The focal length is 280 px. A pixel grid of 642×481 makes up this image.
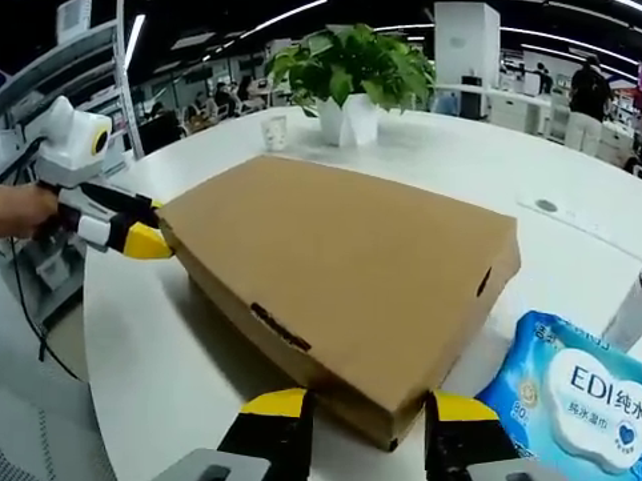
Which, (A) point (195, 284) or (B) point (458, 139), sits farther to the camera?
(B) point (458, 139)

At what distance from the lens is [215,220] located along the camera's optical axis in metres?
0.20

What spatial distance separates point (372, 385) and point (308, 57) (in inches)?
24.27

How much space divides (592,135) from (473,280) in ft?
9.22

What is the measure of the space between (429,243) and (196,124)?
6201mm

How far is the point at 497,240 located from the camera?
13.0 centimetres

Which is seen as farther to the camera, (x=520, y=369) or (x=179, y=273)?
(x=179, y=273)

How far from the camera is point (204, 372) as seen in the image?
0.20 metres

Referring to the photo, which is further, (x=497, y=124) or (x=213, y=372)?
(x=497, y=124)

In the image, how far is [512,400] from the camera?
10.6 cm

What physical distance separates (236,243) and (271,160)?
148 mm

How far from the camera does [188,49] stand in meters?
4.82

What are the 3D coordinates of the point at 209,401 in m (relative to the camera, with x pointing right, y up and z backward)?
(-0.090, -0.119, -0.178)

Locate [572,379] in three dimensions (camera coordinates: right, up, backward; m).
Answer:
(0.149, -0.084, -0.103)

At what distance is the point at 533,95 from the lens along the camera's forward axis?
10.929 feet

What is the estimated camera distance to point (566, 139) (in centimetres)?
172.4

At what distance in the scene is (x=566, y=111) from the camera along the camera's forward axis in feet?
5.61
